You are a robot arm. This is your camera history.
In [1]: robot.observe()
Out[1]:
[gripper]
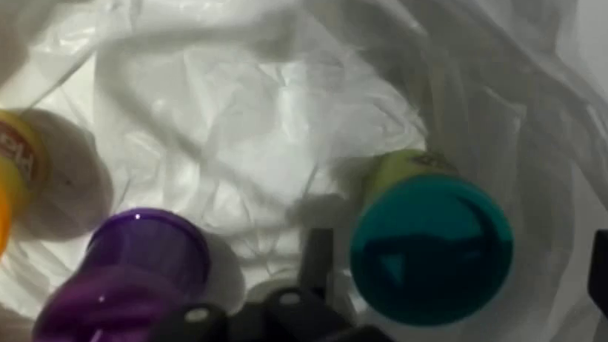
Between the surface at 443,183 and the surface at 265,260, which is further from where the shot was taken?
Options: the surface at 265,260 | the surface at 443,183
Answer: the surface at 265,260
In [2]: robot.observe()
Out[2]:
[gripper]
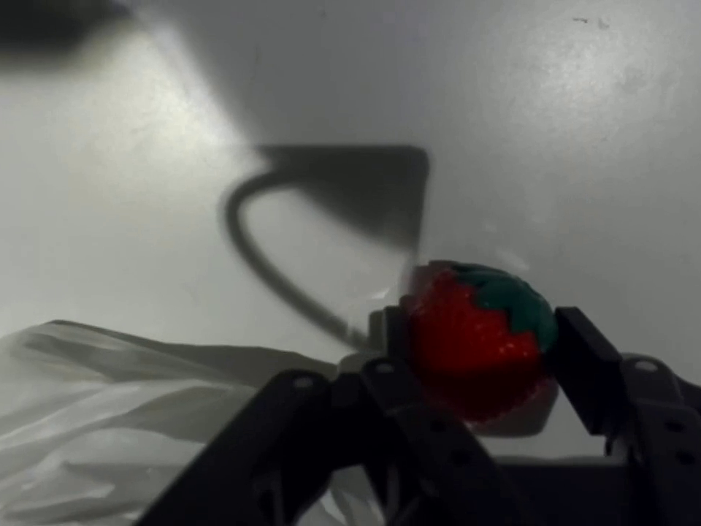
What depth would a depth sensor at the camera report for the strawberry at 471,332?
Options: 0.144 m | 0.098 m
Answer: 0.144 m
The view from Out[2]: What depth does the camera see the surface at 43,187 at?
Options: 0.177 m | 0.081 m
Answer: 0.177 m
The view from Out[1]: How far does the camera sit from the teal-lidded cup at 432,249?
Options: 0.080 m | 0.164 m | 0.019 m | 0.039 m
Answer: 0.164 m
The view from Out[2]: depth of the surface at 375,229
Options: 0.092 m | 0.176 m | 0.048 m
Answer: 0.176 m
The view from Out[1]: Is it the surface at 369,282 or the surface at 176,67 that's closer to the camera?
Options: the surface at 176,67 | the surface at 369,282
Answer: the surface at 369,282
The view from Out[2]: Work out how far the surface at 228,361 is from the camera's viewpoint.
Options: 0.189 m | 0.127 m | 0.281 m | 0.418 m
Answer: 0.189 m
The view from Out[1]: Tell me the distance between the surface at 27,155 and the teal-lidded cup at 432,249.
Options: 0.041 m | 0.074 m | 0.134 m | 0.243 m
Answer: 0.134 m
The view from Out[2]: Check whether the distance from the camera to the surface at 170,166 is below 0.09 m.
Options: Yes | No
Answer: No
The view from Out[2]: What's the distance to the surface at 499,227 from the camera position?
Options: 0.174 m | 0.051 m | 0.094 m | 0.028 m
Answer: 0.174 m
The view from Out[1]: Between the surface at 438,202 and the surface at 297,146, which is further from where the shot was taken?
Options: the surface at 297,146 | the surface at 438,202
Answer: the surface at 297,146
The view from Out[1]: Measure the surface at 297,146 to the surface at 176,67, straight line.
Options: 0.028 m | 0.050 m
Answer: 0.050 m
